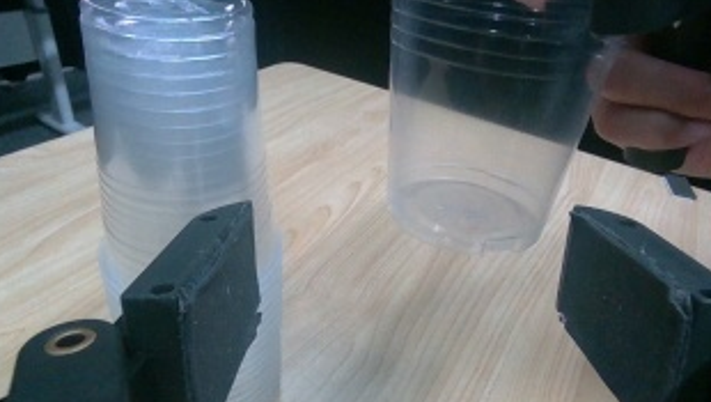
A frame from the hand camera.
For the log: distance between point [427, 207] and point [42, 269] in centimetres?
28
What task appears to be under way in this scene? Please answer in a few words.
Handling and stacking plastic cups.
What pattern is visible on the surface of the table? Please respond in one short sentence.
The table surface displays a light wood-grain pattern.
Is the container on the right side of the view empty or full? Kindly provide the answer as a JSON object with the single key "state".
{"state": "empty"}
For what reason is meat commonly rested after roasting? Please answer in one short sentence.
Resting allows the juices to redistribute, so that the meat remains moist when it is carved.
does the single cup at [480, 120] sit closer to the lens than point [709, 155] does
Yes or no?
yes
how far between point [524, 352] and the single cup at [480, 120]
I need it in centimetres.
20
